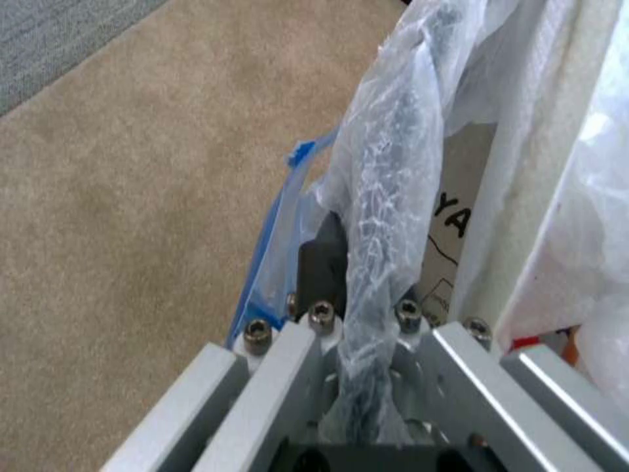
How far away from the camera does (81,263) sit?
39.0cm

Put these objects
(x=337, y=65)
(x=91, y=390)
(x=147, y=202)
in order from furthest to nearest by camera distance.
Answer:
(x=337, y=65) > (x=147, y=202) > (x=91, y=390)

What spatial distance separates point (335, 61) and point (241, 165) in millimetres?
328

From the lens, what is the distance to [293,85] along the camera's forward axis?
0.644m

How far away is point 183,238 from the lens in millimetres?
442

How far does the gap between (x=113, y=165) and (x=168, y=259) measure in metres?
0.142

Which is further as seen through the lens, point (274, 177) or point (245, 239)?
point (274, 177)

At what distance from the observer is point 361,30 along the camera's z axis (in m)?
0.805

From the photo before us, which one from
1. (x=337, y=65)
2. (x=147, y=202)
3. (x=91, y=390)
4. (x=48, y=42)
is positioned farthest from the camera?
(x=337, y=65)

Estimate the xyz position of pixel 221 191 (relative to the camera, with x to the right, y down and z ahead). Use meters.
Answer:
(-0.142, -0.054, 0.491)

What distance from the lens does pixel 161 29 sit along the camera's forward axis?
60.6 centimetres

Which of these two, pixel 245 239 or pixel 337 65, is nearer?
pixel 245 239

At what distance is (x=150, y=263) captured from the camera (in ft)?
1.357

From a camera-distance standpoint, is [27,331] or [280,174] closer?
[27,331]

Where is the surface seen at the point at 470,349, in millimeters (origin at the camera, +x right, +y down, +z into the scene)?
(40, 21, 81)

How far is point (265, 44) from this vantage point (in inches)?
26.48

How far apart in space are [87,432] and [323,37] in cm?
69.9

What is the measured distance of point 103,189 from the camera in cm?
43.8

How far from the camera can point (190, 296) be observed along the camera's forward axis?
0.412 metres

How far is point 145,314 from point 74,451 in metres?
0.120

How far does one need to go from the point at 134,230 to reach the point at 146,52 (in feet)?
0.945

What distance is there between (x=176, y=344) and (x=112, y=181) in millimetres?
206

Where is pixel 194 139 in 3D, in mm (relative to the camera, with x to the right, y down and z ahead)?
(-193, -119, 518)
